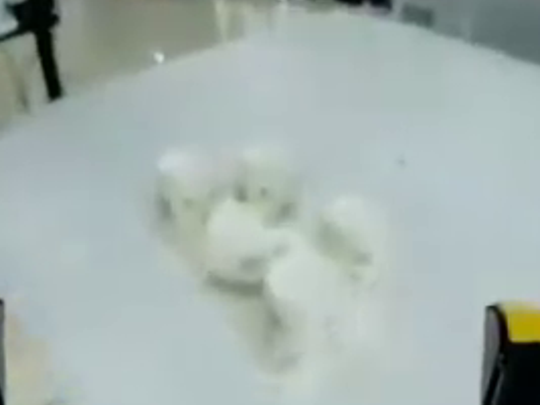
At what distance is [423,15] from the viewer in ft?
6.505

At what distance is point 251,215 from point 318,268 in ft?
0.284

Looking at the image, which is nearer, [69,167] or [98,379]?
[98,379]

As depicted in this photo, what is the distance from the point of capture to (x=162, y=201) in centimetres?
36.8

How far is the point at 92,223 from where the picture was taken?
41.0 cm

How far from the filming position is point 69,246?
15.08 inches

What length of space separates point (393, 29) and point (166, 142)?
71.8 centimetres

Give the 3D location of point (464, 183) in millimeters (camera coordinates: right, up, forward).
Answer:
(228, 15, 469)

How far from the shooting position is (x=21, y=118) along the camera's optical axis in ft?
1.929

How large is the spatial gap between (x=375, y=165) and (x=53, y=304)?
1.239ft

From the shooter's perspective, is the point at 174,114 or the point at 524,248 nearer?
the point at 524,248

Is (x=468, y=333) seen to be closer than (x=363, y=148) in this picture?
Yes

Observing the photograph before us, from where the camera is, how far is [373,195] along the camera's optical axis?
1.498 feet

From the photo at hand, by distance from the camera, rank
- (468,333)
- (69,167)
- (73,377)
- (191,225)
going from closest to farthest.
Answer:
1. (73,377)
2. (468,333)
3. (191,225)
4. (69,167)

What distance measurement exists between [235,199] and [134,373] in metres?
0.163

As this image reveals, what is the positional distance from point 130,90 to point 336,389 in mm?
576

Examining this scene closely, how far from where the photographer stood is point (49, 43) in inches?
27.72

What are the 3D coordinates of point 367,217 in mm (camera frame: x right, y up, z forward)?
(72, -13, 313)

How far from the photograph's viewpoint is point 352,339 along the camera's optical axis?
0.316 meters

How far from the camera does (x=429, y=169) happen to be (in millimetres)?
494

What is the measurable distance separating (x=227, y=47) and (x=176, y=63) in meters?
0.130

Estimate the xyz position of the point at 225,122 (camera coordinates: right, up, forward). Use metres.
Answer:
(-0.061, 0.110, 0.585)

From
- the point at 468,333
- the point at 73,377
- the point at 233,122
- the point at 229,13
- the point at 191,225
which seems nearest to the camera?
the point at 73,377
